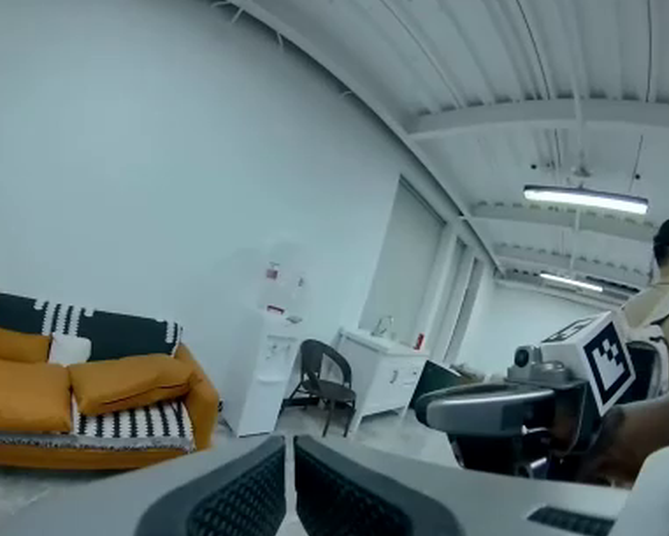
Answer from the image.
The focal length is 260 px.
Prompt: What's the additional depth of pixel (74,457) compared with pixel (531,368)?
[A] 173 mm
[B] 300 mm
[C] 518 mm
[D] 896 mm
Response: B

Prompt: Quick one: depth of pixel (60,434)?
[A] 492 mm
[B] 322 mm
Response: A

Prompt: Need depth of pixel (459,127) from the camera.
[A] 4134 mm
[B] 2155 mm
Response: B

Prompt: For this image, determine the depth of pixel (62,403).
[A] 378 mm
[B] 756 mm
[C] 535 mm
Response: C

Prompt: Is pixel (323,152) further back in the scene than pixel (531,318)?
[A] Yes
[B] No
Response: B

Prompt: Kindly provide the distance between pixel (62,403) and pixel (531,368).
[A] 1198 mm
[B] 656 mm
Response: A

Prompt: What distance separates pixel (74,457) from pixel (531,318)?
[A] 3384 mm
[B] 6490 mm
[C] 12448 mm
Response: B

